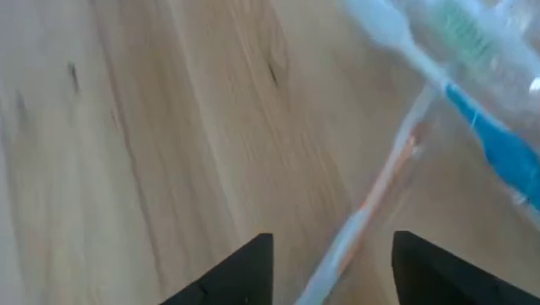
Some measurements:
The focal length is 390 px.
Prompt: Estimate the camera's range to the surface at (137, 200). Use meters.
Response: 0.157

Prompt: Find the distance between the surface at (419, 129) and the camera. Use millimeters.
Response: 144

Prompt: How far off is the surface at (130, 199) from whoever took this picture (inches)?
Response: 6.2

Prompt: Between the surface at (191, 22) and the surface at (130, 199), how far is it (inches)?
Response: 3.2

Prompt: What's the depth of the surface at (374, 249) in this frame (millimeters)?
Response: 134

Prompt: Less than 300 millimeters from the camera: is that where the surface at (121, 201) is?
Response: yes

